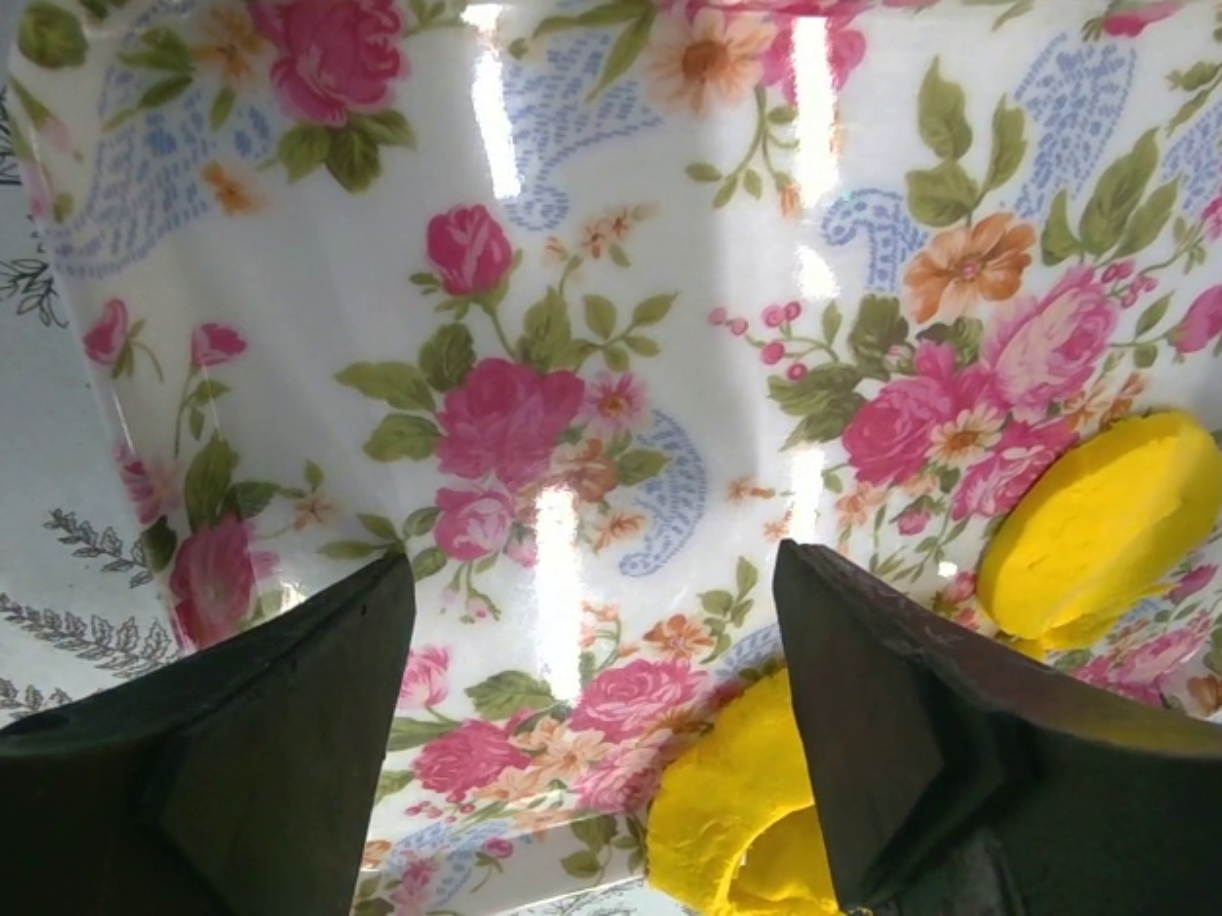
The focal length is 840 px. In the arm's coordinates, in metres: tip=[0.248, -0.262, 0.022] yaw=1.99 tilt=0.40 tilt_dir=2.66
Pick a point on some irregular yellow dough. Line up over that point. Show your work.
Irregular yellow dough: pixel (1115, 515)
Spot straight below the gripper: (577, 525)
Gap right in the image ≈ 0.125 m
Gap up in the image ≈ -0.020 m
Image right, in the arm's axes = (cos(yaw), sin(yaw)) = (cos(1.99), sin(1.99)) = (-0.407, 0.913)
Image up, in the arm's axes = (-sin(yaw), cos(yaw)) = (-0.913, -0.407)
Move = gap right × image right + gap up × image up = 0.125 × (-0.407, 0.913) + (-0.020) × (-0.913, -0.407) = (-0.033, 0.122) m
New position = tip + move = (0.248, -0.262) + (-0.033, 0.122) = (0.215, -0.140) m
Length of the move = √((-0.033)² + 0.122²) = 0.126 m
Lined up before moving (within 0.02 m)? 0.126 ≥ 0.02, so no
